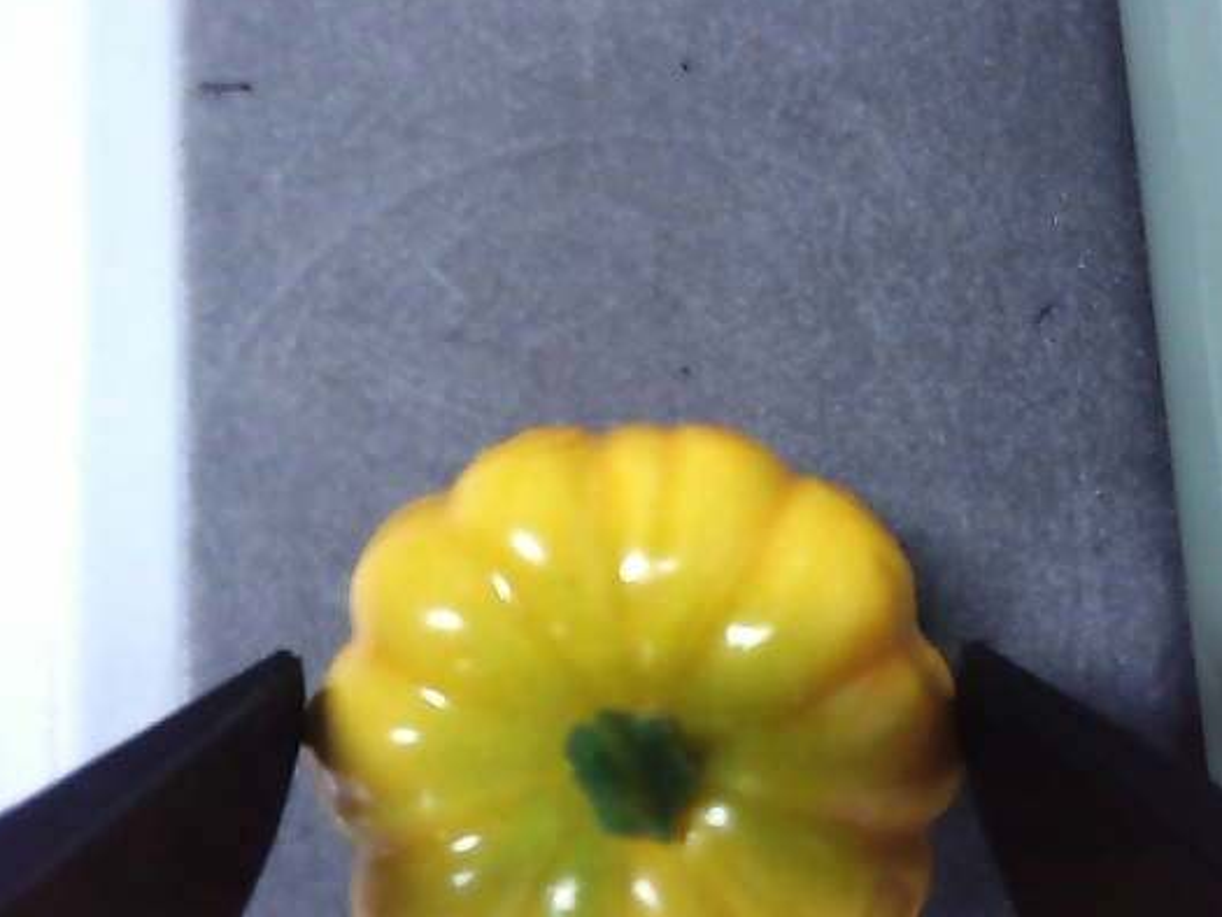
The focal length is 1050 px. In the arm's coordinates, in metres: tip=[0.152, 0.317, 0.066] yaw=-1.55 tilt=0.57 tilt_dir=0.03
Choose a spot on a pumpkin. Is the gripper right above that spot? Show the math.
Pumpkin: at (636, 573)
Where the gripper would land: (639, 683)
Gap right in the picture ≈ -0.001 m
Gap up in the picture ≈ 0.011 m
Picture right, in the arm's axes = (cos(yaw), sin(yaw)) = (cos(-1.55), sin(-1.55)) = (0.021, -1.000)
Picture up, in the arm's axes = (-sin(yaw), cos(yaw)) = (1.000, 0.021)
Move = gap right * picture right + gap up * picture up = -0.001 * (0.021, -1.000) + 0.011 * (1.000, 0.021) = (0.011, 0.001) m
New position = tip + move = (0.152, 0.317) + (0.011, 0.001) = (0.163, 0.318) m
Length of the move = sqrt(0.011^2 + 0.001^2) = 0.011 m
Lined up (within 0.02 m)? 0.011 < 0.02, so yes
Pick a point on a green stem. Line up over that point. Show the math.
Green stem: at (636, 776)
Where the gripper would land: (639, 683)
Gap right in the picture ≈ -0.001 m
Gap up in the picture ≈ -0.008 m
Picture right, in the arm's axes = (cos(yaw), sin(yaw)) = (cos(-1.55), sin(-1.55)) = (0.021, -1.000)
Picture up, in the arm's axes = (-sin(yaw), cos(yaw)) = (1.000, 0.021)
Move = gap right * picture right + gap up * picture up = -0.001 * (0.021, -1.000) + (-0.008) * (1.000, 0.021) = (-0.008, 0.001) m
New position = tip + move = (0.152, 0.317) + (-0.008, 0.001) = (0.144, 0.318) m
Length of the move = sqrt((-0.008)^2 + 0.001^2) = 0.008 m
Lined up to begin with (within 0.02 m)? 0.008 < 0.02, so yes
